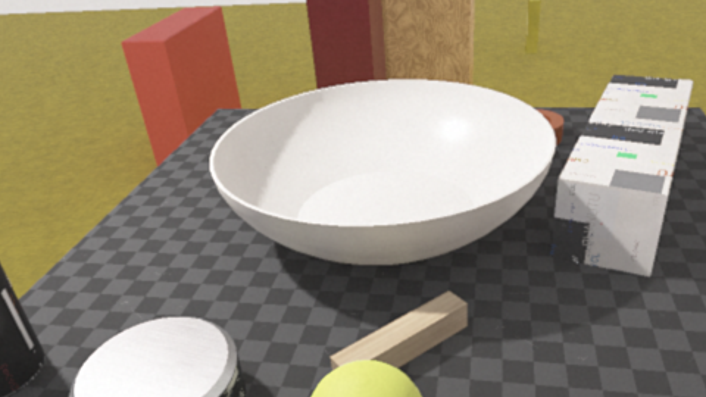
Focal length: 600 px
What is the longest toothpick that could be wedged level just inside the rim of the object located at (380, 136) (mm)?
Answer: 248 millimeters
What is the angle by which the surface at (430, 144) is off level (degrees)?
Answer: 41°
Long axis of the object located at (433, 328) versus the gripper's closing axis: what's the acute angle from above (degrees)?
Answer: 36°
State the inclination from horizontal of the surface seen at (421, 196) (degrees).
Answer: 0°
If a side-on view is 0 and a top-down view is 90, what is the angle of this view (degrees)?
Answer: 29°
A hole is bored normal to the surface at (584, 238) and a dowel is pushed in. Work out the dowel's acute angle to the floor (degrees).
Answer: 0°
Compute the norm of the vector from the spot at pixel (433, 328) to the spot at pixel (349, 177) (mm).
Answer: 222 millimeters
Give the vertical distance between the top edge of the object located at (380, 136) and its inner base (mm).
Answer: 66 millimeters
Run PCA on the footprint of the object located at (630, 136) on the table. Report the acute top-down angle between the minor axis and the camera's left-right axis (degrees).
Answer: 32°
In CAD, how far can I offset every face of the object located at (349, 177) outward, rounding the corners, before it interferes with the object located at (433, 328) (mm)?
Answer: 26 millimeters
